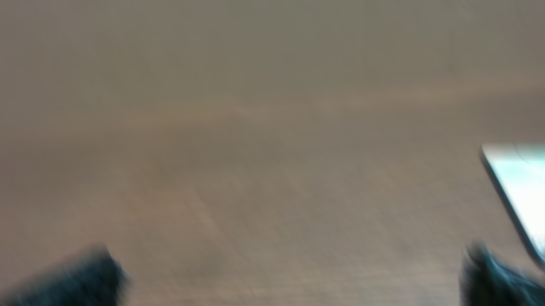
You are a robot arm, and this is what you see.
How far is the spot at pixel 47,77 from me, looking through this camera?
Maybe 61.1 centimeters.
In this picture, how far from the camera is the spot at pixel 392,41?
It's about 57.5 centimeters away.
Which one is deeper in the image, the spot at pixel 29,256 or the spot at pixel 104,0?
It would be the spot at pixel 104,0.
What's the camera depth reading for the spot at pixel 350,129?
About 50.0 centimeters.
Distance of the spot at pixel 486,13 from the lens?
55.1 centimeters.
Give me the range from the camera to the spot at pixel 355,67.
Maybe 59.8 centimeters.
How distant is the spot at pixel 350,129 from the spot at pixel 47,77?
Roughly 49.2 centimeters in a straight line.
